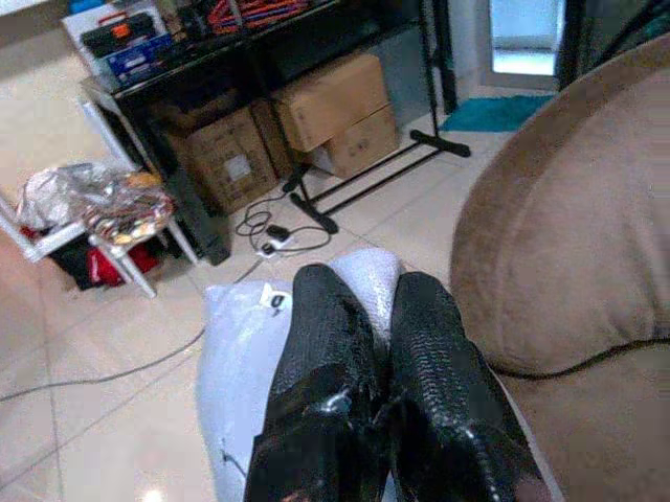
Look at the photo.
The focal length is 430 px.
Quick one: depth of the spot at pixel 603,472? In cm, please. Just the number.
41.8

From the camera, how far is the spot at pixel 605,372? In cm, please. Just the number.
50.1

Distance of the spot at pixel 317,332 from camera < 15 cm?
Yes.

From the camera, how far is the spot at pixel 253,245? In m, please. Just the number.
1.626

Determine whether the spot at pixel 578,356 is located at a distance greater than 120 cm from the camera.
No.

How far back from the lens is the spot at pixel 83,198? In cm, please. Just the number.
135.7

